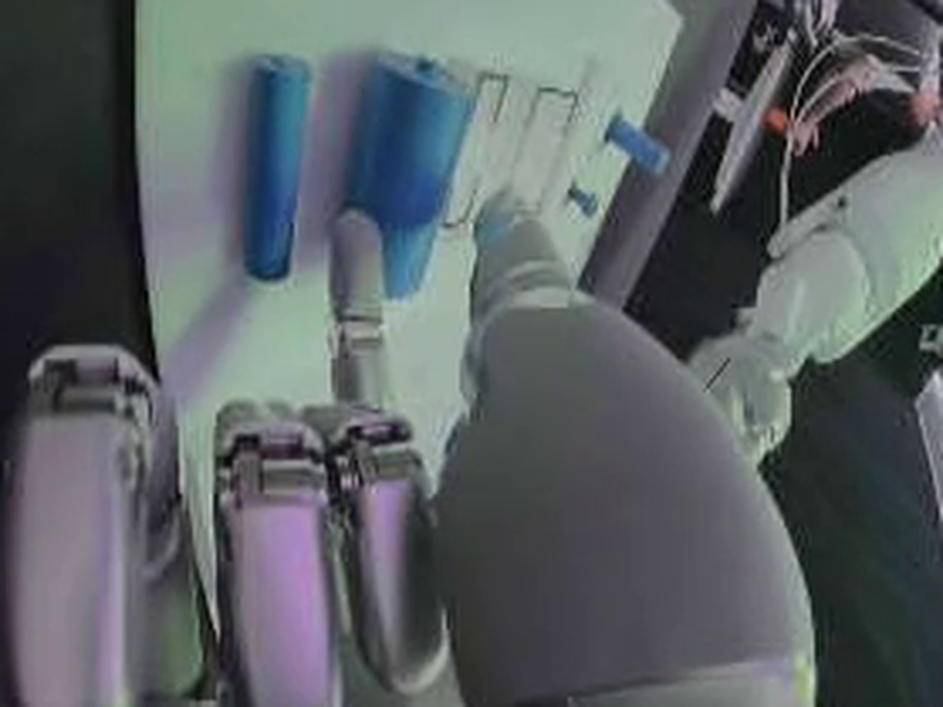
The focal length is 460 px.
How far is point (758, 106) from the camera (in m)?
1.25
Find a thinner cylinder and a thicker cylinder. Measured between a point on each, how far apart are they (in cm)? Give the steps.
Thinner cylinder: pixel (282, 160), depth ≈ 10.6 cm
Thicker cylinder: pixel (410, 140), depth ≈ 12.2 cm
Difference across the image ≈ 3.2 cm
Depth difference = 12.2 - 10.6 = 1.6 cm
Straight-line distance = √(difference across the image² + depth difference²) = √(3.2² + 1.6²) = 3.6 cm
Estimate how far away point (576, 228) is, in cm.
34.3
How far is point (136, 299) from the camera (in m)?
0.11
